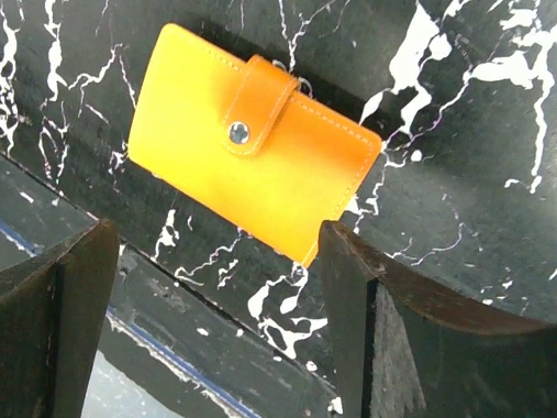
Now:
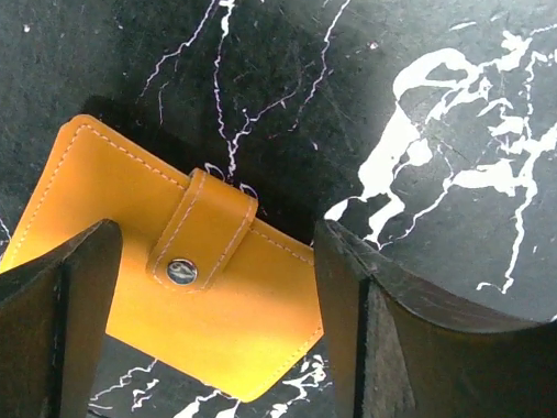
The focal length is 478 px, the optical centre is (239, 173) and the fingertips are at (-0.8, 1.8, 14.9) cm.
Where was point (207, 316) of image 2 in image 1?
[263, 174]
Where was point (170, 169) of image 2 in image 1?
[233, 58]
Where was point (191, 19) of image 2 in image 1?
out of view
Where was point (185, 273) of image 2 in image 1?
[241, 134]
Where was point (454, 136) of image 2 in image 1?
[469, 31]
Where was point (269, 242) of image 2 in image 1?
[309, 110]
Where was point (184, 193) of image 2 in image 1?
[240, 74]
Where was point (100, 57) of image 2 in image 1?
out of view
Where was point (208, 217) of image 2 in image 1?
[256, 90]
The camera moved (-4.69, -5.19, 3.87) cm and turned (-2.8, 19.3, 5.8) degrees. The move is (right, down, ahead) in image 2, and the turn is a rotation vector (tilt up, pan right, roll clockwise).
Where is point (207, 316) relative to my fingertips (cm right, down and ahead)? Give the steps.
In image 1: (263, 174)
Lens distortion: small
Corrected for the turn = (263, 174) rotated by (2.8, -19.3, -5.8) degrees = (97, 156)
Shift in y = 156 - 316 = -160 px
Pixels from centre = 156 - 173 = -17 px
Depth = (focal length · move down - pixels from centre · move ahead) / shift = (478 · (-5.19) - (-17) · 3.87) / (-160) = (-2480.82 - (-65.79)) / (-160) = -2415.03 / (-160) = 15.1 cm
Right of the camera = (x - centre x) · depth / focal length = (207 - 239) · 15.1 / 478 = -1.0 cm
Down from the camera = (y - centre y) · depth / focal length = (316 - 173) · 15.1 / 478 = 4.5 cm
Offset = (right, down, depth) - fingertips = (-1.0, 4.5, 15.1) - (-0.8, 1.8, 14.9) = (-0.2, 2.7, 0.2) cm
Between the fingers? no
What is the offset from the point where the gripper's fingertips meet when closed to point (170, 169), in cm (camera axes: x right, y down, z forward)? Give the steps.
In image 1: (233, 58)
Lens distortion: small
Corrected for the turn = (233, 58) rotated by (2.8, -19.3, -5.8) degrees = (49, 34)
Shift in y = 34 - 169 = -135 px
Pixels from centre = 34 - 173 = -139 px
Depth = (focal length · move down - pixels from centre · move ahead) / shift = (478 · (-5.19) - (-139) · 3.87) / (-135) = (-2480.82 - (-537.93)) / (-135) = -1942.89 / (-135) = 14.4 cm
Right of the camera = (x - centre x) · depth / focal length = (170 - 239) · 14.4 / 478 = -2.1 cm
Down from the camera = (y - centre y) · depth / focal length = (169 - 173) · 14.4 / 478 = -0.1 cm
Offset = (right, down, depth) - fingertips = (-2.1, -0.1, 14.4) - (-0.8, 1.8, 14.9) = (-1.3, -1.9, -0.5) cm
Between the fingers? maybe
